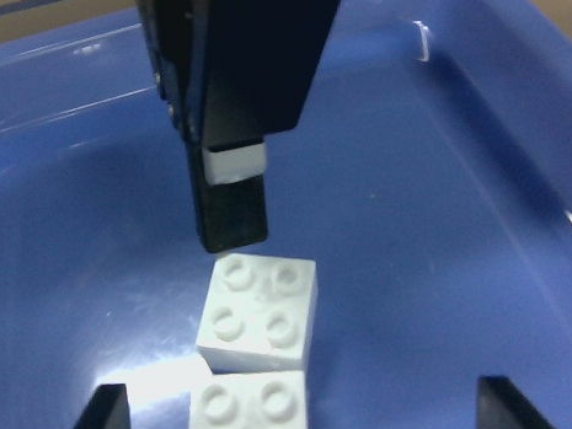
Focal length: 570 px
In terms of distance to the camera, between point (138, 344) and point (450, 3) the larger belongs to point (450, 3).
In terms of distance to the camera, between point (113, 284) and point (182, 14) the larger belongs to point (113, 284).
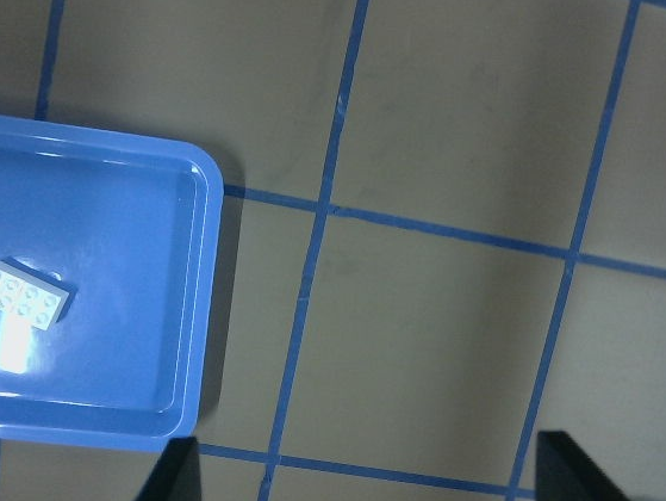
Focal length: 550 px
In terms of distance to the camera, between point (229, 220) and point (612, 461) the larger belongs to point (612, 461).
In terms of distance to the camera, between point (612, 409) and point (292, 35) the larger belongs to point (612, 409).
